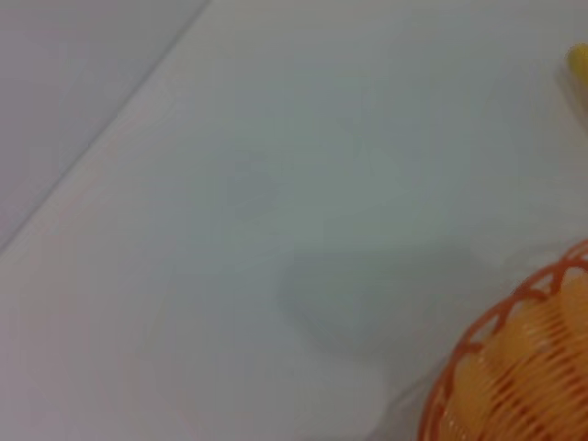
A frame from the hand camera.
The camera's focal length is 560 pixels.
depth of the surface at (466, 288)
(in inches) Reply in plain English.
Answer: Seen from the camera, the surface at (466, 288) lies at a depth of 11.2 in.
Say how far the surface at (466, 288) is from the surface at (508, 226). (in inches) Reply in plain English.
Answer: The real-world distance between the surface at (466, 288) and the surface at (508, 226) is approximately 1.7 in.
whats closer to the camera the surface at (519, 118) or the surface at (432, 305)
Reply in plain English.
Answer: Of the surface at (519, 118) and the surface at (432, 305), the shallower in depth is the surface at (432, 305).
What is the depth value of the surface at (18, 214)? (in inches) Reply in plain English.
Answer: Judging by eye, the surface at (18, 214) is 13.8 in from the camera.
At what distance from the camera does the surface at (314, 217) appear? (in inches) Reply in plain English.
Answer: Looking through the camera, the surface at (314, 217) is about 12.9 in away.
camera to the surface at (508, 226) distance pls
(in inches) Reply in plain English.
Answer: Looking through the camera, the surface at (508, 226) is about 11.8 in away.
